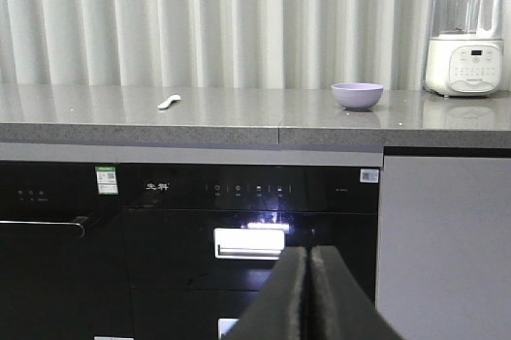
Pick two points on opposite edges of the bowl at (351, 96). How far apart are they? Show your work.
Real size ~ 11.6 cm
Edge pixels: (334, 96), (380, 96)
Size in pixels = 380 - 334 = 46 px
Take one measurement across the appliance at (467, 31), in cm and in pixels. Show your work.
Real size ~ 21.6 cm
Edge pixels: (432, 29), (500, 33)
Size in pixels = sqrt((500 - 432)**2 + (33 - 29)**2) = 68 px
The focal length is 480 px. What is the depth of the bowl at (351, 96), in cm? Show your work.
Depth = focal length * real size / size in pixels = 480 * 11.6 / 46 = 121.0 cm
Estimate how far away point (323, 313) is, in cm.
8.8
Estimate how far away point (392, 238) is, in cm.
110.2
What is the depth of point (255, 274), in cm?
115.1
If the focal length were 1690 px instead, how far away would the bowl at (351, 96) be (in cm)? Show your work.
Depth = focal length * real size / size in pixels = 1690 * 11.6 / 46 = 426.2 cm
